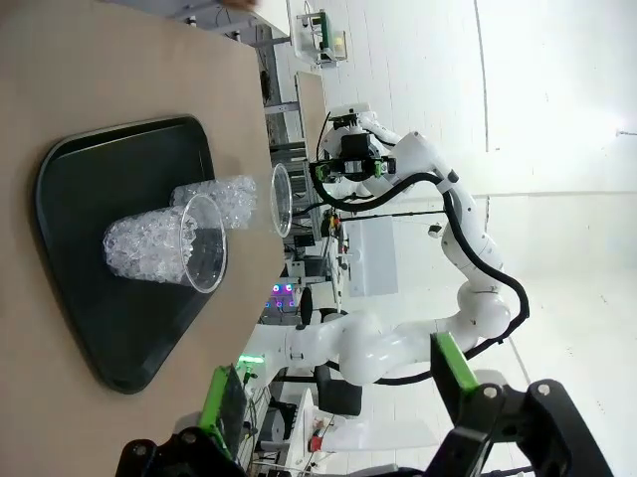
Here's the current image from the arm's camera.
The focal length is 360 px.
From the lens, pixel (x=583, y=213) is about 3.652 meters away.
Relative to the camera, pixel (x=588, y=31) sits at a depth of 2.700 meters.
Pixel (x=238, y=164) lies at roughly 0.680 meters from the camera.
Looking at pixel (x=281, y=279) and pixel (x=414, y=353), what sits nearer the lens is pixel (x=414, y=353).
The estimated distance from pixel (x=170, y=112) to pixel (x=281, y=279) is 2.461 meters.
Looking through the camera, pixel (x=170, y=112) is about 0.429 meters away.
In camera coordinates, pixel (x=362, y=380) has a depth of 0.815 meters.
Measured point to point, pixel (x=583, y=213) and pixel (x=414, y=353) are 4.186 meters apart.
